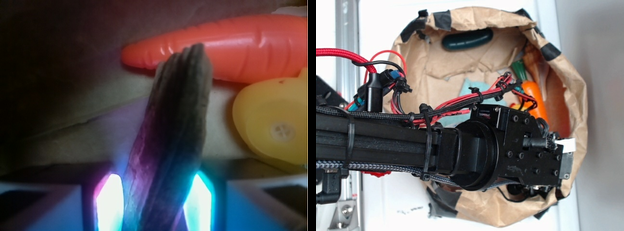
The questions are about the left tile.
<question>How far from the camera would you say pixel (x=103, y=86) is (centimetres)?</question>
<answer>5.5 centimetres.</answer>
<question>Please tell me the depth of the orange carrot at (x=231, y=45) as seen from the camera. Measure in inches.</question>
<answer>1.8 inches.</answer>
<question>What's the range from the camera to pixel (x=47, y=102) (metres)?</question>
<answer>0.054 metres.</answer>
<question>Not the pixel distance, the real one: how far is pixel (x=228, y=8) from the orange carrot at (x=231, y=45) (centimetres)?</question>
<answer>2.0 centimetres.</answer>
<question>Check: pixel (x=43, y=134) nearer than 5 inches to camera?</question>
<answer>Yes.</answer>
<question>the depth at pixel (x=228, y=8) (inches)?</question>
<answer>2.1 inches.</answer>
